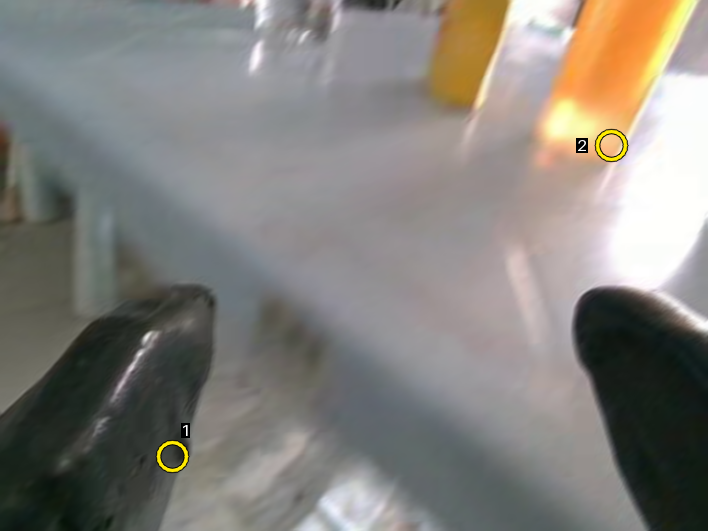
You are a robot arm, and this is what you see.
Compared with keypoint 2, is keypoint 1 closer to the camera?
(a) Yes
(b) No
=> a
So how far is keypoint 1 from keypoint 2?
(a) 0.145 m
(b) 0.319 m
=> b
